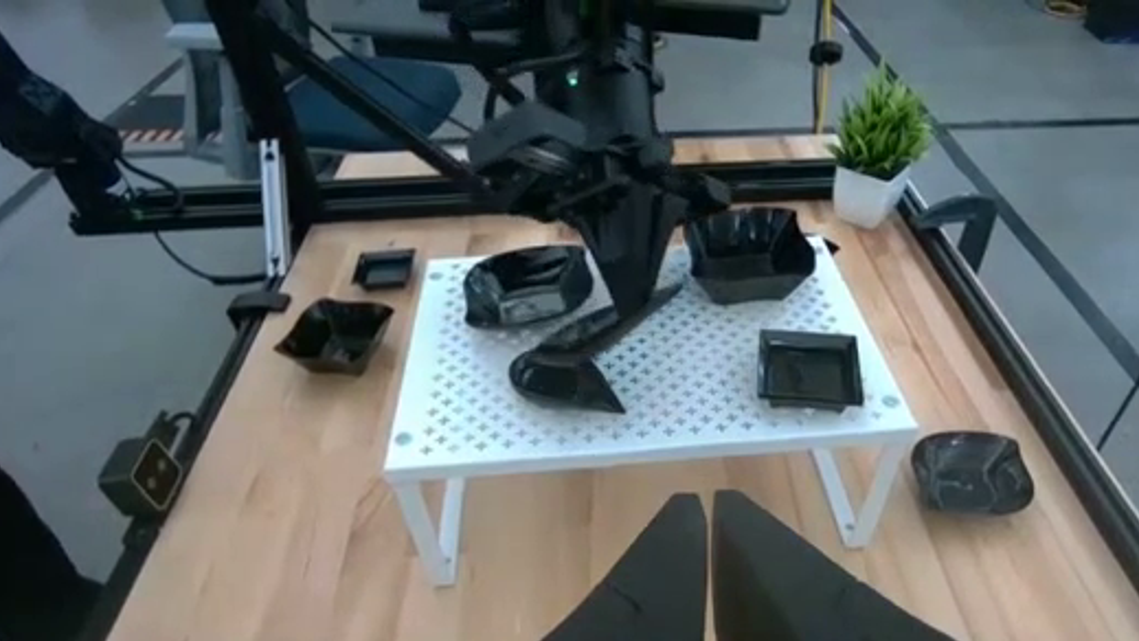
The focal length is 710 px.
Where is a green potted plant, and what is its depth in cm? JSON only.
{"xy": [883, 132], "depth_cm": 75.8}
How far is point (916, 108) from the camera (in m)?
0.760
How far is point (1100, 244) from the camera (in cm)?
235.1
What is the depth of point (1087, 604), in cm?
49.3
